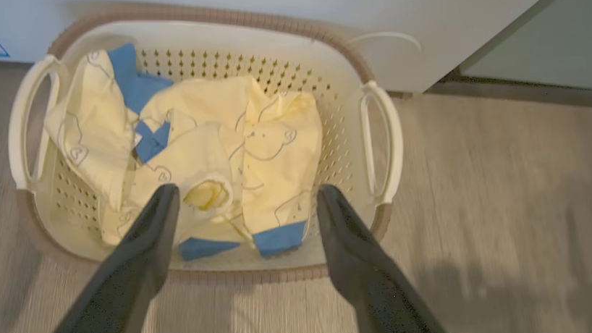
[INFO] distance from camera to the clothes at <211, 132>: 311mm
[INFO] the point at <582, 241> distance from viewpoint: 549mm
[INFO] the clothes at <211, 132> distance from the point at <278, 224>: 132mm
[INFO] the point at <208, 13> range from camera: 315mm
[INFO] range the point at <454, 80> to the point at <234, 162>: 364mm
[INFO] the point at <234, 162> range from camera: 336mm
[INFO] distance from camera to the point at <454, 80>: 531mm
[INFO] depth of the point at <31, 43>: 345mm
